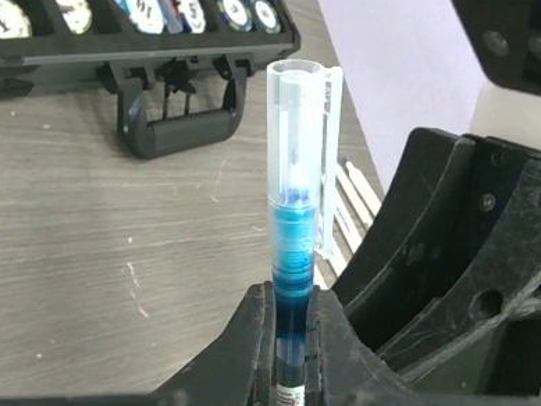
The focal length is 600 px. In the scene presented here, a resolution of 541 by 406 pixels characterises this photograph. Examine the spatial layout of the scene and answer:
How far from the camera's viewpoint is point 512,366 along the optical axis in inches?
6.71

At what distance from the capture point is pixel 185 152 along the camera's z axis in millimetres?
486

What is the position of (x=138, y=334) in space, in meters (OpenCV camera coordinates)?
(-0.085, 0.085, 0.389)

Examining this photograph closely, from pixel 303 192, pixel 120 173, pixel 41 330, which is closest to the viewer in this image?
pixel 303 192

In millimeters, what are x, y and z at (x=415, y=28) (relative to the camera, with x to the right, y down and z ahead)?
(171, -205, 713)

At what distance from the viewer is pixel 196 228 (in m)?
0.464

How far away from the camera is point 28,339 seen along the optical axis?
33.7 centimetres

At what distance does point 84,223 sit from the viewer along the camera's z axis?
0.393 meters

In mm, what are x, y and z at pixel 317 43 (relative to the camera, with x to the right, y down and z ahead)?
(57, -190, 730)

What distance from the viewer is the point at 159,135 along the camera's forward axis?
1.444 feet

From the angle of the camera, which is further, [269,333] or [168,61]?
[168,61]

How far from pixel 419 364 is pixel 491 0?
0.346 ft

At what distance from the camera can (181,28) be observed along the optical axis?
46.0cm

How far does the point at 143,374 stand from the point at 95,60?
7.87 inches

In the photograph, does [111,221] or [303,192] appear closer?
[303,192]

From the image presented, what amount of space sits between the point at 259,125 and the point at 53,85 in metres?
0.222

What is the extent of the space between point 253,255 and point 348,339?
39.3 centimetres

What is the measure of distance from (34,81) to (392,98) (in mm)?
465

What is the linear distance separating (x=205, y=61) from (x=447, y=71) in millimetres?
337

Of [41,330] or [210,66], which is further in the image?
[210,66]

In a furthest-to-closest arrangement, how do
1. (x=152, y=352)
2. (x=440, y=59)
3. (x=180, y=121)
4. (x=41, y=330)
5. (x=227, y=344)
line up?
(x=440, y=59)
(x=180, y=121)
(x=152, y=352)
(x=41, y=330)
(x=227, y=344)

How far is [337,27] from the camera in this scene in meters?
0.777

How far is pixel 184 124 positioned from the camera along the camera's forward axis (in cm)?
46.2
